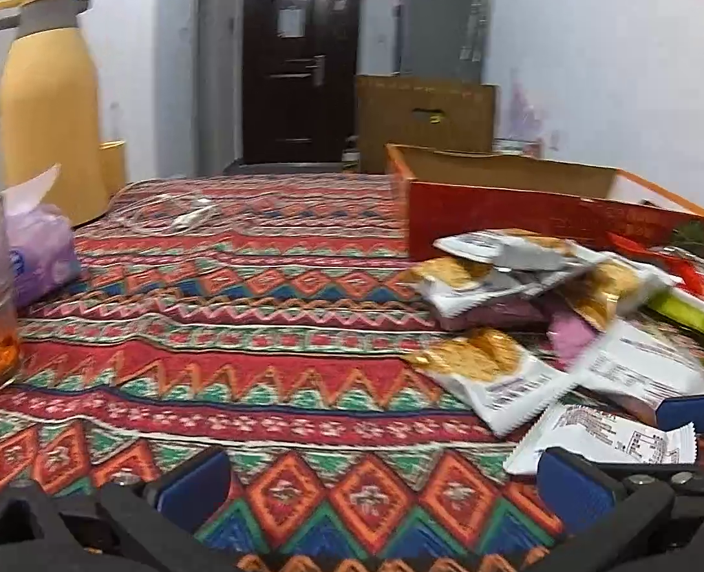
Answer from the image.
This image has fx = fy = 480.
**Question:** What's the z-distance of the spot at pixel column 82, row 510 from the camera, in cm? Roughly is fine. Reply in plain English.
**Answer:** The spot at pixel column 82, row 510 lies at roughly 8 cm from the camera.

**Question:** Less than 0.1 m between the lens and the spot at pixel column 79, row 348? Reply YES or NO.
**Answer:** NO

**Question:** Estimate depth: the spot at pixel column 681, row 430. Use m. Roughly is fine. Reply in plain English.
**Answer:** Measured from the camera, the spot at pixel column 681, row 430 is 0.18 m away.

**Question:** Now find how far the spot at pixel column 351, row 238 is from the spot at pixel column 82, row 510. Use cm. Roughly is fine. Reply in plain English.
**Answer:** distance from the spot at pixel column 82, row 510 to the spot at pixel column 351, row 238 is roughly 40 cm

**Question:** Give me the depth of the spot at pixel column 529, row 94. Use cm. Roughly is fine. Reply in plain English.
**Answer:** The spot at pixel column 529, row 94 sits 217 cm from the camera.

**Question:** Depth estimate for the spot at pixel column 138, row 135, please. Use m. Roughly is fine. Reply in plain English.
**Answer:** The spot at pixel column 138, row 135 is at a depth of 2.54 m.

